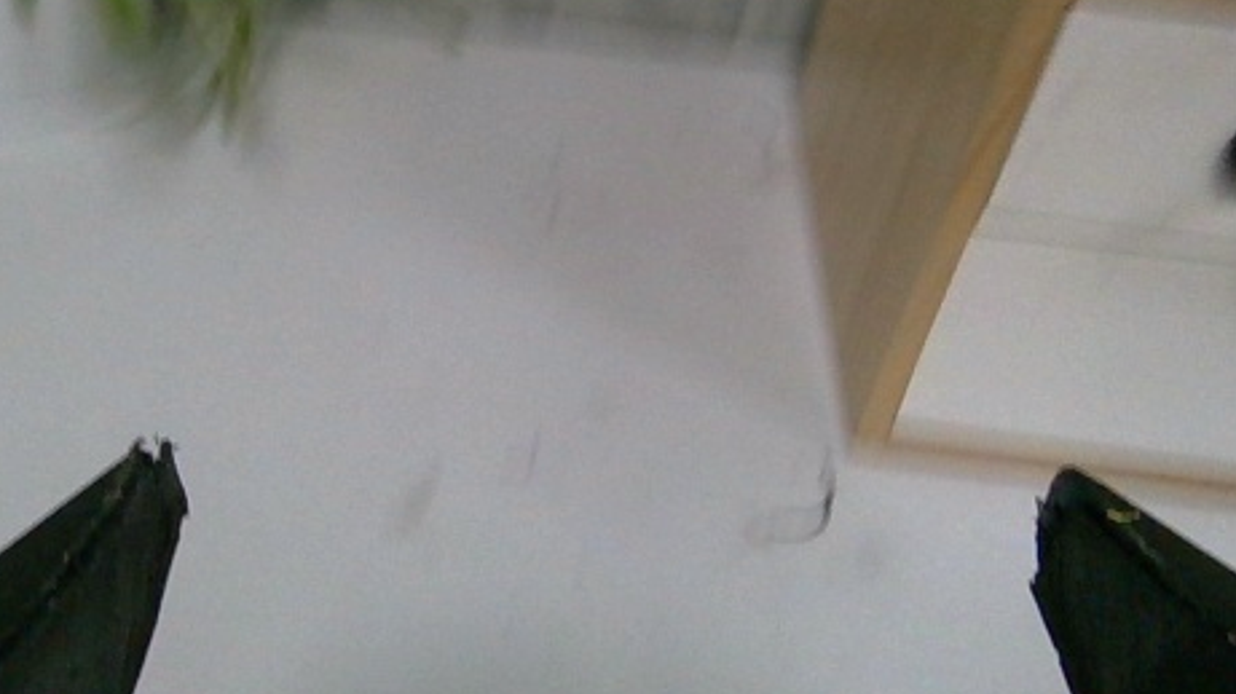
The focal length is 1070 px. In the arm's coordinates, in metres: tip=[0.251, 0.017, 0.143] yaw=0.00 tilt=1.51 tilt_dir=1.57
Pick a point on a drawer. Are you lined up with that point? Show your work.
Drawer: pixel (1181, 121)
Spot straight below the gripper: below the picture
Gap right in the picture ≈ 0.204 m
Gap up in the picture ≈ 0.212 m
Picture right, in the arm's axes = (cos(yaw), sin(yaw)) = (cos(0.00), sin(0.00)) = (1.000, 0.000)
Picture up, in the arm's axes = (-sin(yaw), cos(yaw)) = (0.000, 1.000)
Move = gap right × picture right + gap up × picture up = 0.204 × (1.000, 0.000) + 0.212 × (0.000, 1.000) = (0.204, 0.212) m
Goal = tip + move = (0.251, 0.017) + (0.204, 0.212) = (0.455, 0.229) m
Length of the move = √(0.204² + 0.212²) = 0.294 m
Lined up (within 0.02 m)? 0.294 ≥ 0.02, so no
